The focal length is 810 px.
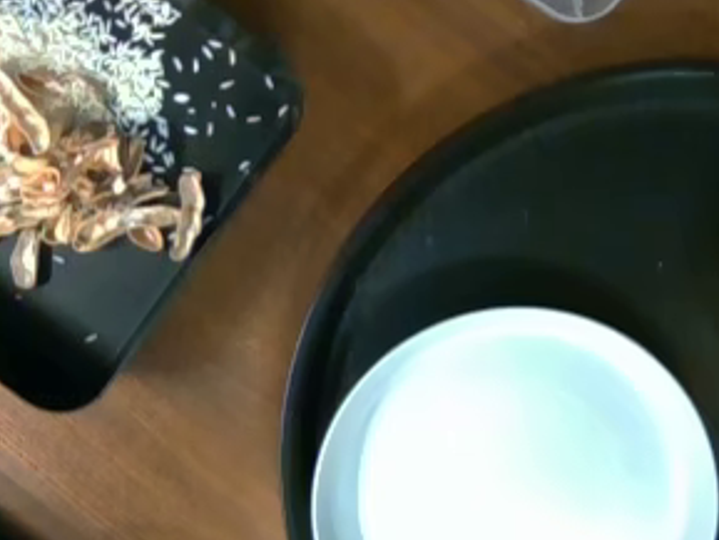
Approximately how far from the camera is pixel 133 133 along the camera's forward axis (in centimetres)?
37.7

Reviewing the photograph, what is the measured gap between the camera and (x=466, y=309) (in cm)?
38.6

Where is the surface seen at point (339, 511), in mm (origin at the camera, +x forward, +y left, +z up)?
(385, 9, -114)

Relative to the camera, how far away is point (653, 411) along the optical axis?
379 mm

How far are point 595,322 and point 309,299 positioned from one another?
13.3 cm

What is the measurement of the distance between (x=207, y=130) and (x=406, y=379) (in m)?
0.150

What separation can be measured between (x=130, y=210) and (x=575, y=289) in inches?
8.36

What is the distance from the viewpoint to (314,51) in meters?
0.376

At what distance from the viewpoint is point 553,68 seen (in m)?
0.376

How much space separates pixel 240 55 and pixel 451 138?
10.5 centimetres

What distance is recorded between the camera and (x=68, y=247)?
384mm

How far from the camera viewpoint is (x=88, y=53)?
0.372 m

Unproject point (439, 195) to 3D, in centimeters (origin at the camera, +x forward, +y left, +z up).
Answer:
(38.0, -3.7, 3.5)

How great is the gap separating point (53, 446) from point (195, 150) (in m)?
0.161

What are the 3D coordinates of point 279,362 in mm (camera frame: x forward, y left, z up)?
(392, 38, -44)

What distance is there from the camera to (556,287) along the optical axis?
15.12 inches

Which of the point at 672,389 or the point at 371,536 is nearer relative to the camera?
the point at 672,389

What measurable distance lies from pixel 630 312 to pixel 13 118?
301 millimetres

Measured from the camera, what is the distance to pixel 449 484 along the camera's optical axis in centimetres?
39.3
